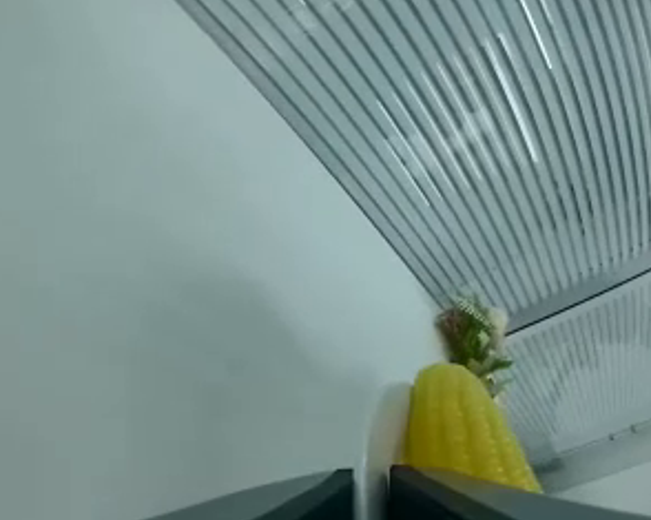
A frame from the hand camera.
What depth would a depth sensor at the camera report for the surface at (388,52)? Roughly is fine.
About 14 inches.
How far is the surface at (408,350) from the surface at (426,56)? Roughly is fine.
About 14 inches.
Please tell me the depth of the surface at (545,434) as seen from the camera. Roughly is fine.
About 38 inches.
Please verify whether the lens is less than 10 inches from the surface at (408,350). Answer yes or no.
No.
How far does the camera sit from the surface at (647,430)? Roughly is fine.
About 39 inches.
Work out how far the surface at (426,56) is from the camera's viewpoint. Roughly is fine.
About 14 inches.
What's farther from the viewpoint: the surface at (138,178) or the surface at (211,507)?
The surface at (138,178).
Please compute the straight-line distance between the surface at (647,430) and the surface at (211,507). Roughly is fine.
About 75 inches.
